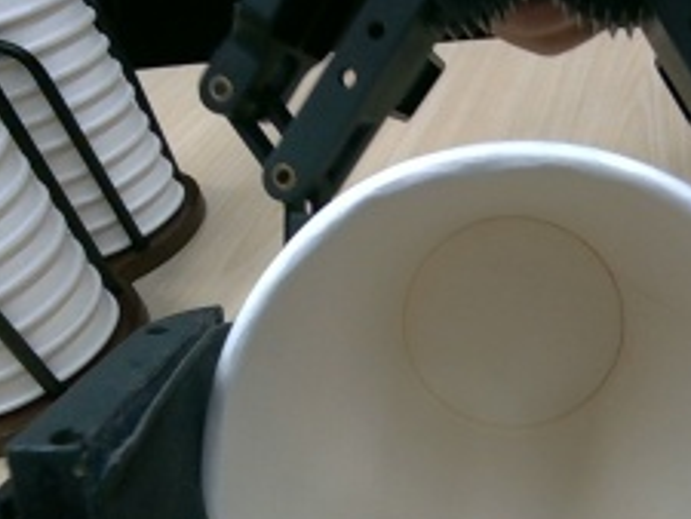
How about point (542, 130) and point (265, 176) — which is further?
point (542, 130)

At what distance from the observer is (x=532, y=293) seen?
0.145m

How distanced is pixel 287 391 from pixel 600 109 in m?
0.334

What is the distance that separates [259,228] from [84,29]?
0.408ft

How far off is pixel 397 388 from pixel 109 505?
0.084 meters

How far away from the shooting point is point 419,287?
5.99 inches

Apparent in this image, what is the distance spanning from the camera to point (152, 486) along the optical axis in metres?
0.072

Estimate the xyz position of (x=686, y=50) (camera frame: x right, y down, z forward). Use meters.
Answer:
(0.059, -0.036, 0.110)

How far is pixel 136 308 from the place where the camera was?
32.8 centimetres

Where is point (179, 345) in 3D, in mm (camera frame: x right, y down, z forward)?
(-20, 10, 83)

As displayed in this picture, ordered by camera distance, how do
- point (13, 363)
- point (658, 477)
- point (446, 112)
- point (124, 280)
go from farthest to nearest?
point (446, 112) > point (124, 280) > point (13, 363) > point (658, 477)

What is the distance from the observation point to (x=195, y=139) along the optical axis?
19.10 inches

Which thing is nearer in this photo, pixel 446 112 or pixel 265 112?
pixel 265 112

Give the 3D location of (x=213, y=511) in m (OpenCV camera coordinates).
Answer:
(-0.016, 0.031, 0.082)

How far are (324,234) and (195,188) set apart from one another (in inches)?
13.28

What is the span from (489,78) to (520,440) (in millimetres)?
336

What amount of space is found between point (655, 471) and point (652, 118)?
0.980 feet

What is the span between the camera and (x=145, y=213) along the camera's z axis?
37.0cm

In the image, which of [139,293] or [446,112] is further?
[446,112]

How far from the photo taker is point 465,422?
15.2 centimetres

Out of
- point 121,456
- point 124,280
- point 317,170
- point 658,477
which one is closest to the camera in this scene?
point 121,456

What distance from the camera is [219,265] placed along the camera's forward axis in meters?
0.358

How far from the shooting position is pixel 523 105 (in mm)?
396
